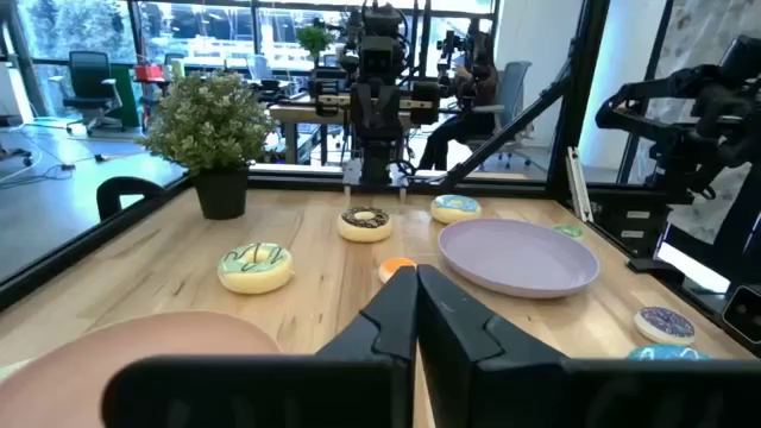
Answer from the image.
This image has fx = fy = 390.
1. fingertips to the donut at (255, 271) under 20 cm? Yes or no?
No.
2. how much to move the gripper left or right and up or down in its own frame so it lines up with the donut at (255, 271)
14.7 cm to the left / 13.6 cm down.
